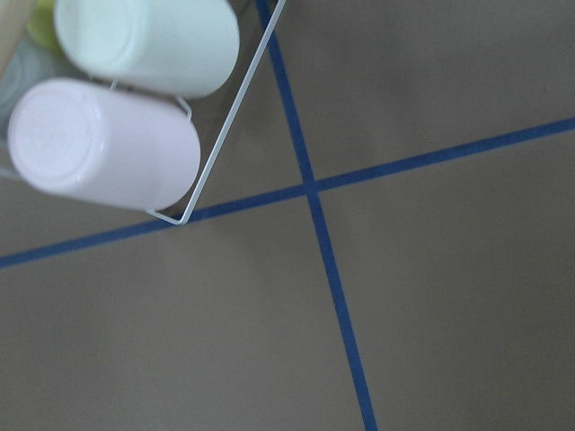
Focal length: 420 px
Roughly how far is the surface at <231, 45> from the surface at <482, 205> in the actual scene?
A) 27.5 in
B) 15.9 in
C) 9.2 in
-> C
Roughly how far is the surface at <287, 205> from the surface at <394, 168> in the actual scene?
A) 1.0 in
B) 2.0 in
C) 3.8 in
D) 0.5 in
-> C
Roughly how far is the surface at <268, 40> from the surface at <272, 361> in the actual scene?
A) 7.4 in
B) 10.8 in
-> B
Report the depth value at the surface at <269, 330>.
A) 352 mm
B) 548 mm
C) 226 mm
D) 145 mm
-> A
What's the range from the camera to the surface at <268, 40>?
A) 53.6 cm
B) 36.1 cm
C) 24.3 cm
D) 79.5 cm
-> B
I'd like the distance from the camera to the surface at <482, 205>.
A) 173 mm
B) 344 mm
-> B
